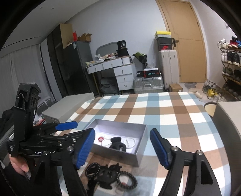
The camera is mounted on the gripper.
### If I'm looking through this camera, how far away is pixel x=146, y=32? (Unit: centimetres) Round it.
149 centimetres

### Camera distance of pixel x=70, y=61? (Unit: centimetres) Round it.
178 centimetres

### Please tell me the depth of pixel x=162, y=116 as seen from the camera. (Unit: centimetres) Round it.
35 centimetres

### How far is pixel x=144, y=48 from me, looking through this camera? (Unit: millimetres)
1702 millimetres

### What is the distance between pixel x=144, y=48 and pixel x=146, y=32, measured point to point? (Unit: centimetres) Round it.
40 centimetres

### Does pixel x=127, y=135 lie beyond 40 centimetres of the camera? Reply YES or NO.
NO

